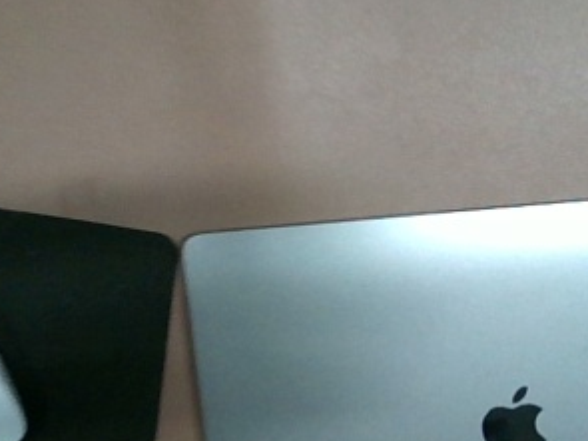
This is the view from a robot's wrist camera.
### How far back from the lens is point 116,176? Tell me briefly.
Approximately 38.1 cm.

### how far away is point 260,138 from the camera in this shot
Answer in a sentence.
The camera is 37.4 cm from point 260,138.

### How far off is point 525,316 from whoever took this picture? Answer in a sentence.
I'd say 36.9 cm.

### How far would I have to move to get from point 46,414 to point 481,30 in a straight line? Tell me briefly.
28.9 cm or so.

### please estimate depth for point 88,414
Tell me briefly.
Roughly 39.8 cm from the viewpoint.

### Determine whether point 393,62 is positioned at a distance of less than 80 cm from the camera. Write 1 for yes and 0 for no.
1

